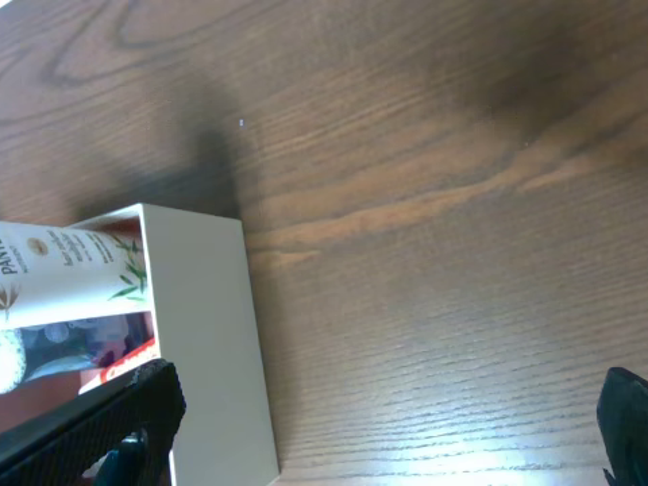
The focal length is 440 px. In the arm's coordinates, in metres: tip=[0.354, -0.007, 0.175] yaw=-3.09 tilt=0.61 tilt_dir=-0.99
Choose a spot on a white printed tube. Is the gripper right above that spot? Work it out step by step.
White printed tube: at (43, 274)
Where the gripper would land: (485, 324)
Error right in the image ≈ -0.198 m
Error up in the image ≈ 0.027 m
Image right, in the arm's axes = (cos(yaw), sin(yaw)) = (cos(-3.09), sin(-3.09)) = (-0.999, -0.052)
Image up, in the arm's axes = (-sin(yaw), cos(yaw)) = (0.052, -0.999)
Move = error right · image right + error up · image up = -0.198 · (-0.999, -0.052) + 0.027 · (0.052, -0.999) = (0.199, -0.017) m
Goal = tip + move = (0.354, -0.007) + (0.199, -0.017) = (0.553, -0.024) m
Length of the move = √(0.199² + (-0.017)²) = 0.200 m
Lined up (within 0.02 m)? 0.200 ≥ 0.02, so no
